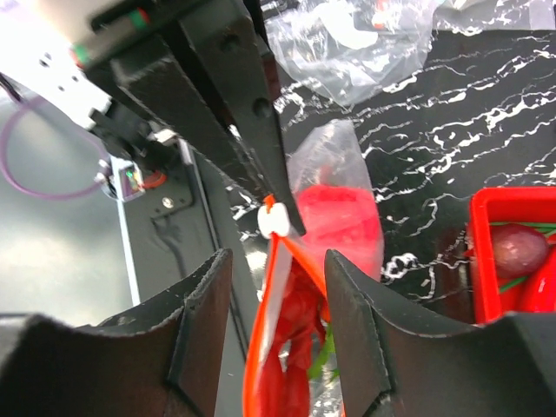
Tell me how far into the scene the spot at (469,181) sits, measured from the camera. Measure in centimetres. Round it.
about 44 cm
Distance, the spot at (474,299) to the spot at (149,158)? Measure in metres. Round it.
about 0.46 m
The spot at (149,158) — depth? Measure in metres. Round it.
about 0.49 m
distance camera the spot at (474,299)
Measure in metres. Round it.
about 0.39 m
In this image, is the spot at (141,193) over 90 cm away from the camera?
no
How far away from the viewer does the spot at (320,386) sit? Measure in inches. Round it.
about 15 in
